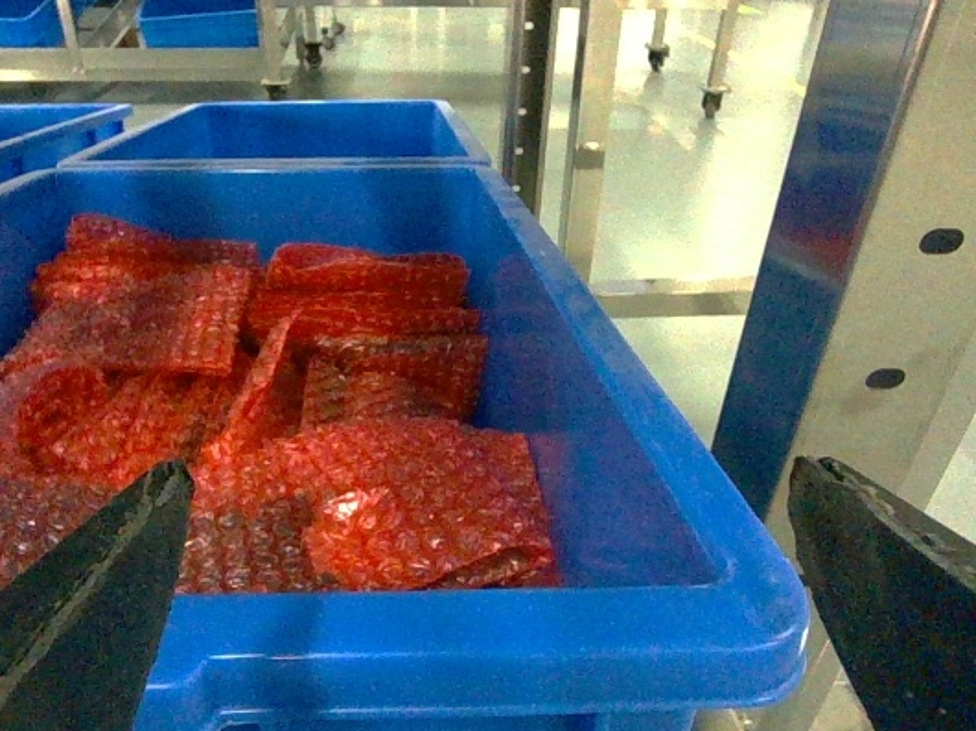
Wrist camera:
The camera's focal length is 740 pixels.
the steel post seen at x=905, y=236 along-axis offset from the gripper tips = 0.13 m.
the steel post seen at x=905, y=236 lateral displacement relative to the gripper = Right: 0.13 m.
